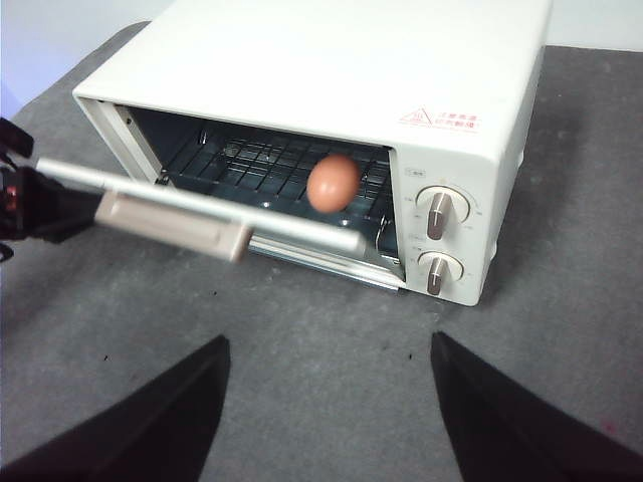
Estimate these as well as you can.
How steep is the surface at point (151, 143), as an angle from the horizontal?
84 deg
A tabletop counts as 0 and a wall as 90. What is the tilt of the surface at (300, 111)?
1 deg
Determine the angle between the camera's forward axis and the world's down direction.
39 deg
